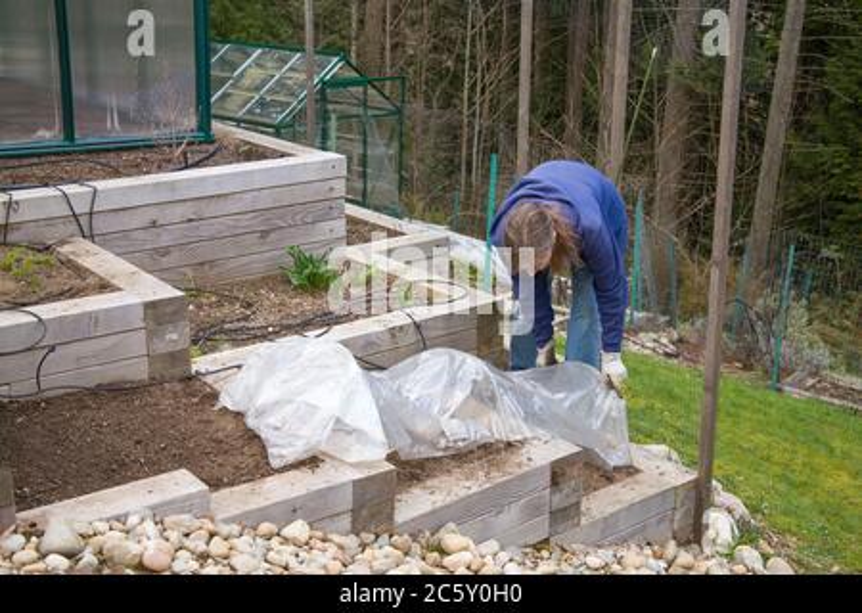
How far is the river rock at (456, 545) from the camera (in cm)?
415.2
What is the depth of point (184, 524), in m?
3.72
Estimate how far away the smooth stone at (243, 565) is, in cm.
349.4
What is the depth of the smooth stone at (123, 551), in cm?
336.1
